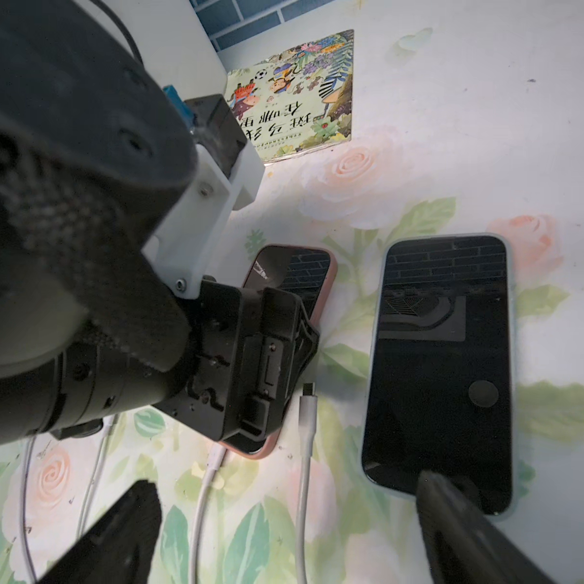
Prompt: sideways move needed to align with the phone at [438, 410]? In millimetres, please. A rough figure will do. Answer in JSON. Use signs: + is right.
Response: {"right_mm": 85}

Prompt: Measured only along the gripper's pointing direction, how far away from the fingertips is the phone at [438, 410]? In millimetres, please. A rough figure will do. Answer in JSON.
Response: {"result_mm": 73}

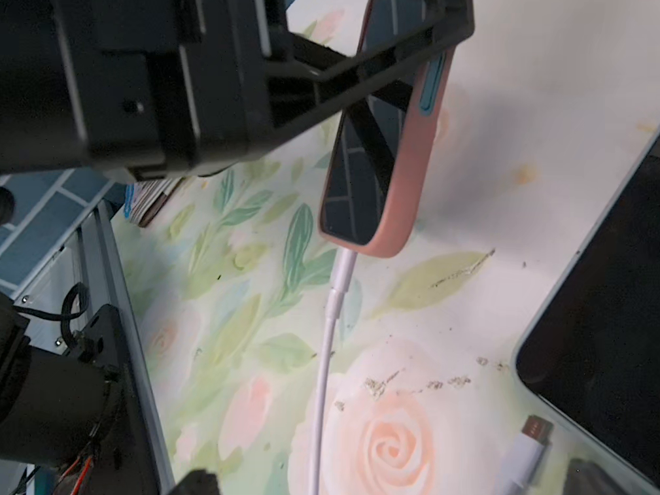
Prompt: sideways move needed to align with the pink-cased phone at [429, 79]? In millimetres, please. A rough figure will do. Answer in JSON. Use signs: + is right.
Response: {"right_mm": 16}

Prompt: Measured only along the gripper's pointing direction, how far away from the fingertips is the pink phone at [385, 136]? In millimetres, please. A rough figure will do. Answer in JSON.
Response: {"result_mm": 99}

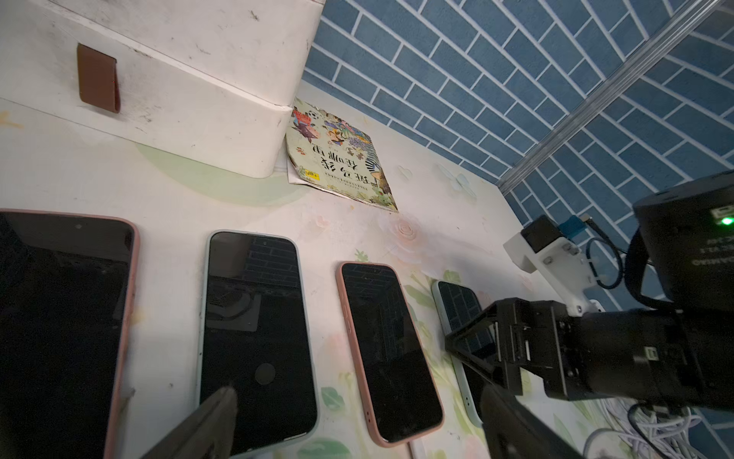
Prompt: sideways move needed to align with the pink-cased phone at [368, 407]? In millimetres, please. A rough figure will do. Answer in JSON. Use signs: + is right.
Response: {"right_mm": 7}

Prompt: Measured only along the gripper's pointing direction, how far away from the fingertips is the pink-cased phone at [368, 407]? In millimetres, please. A rough figure will do. Answer in JSON.
Response: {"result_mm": 58}

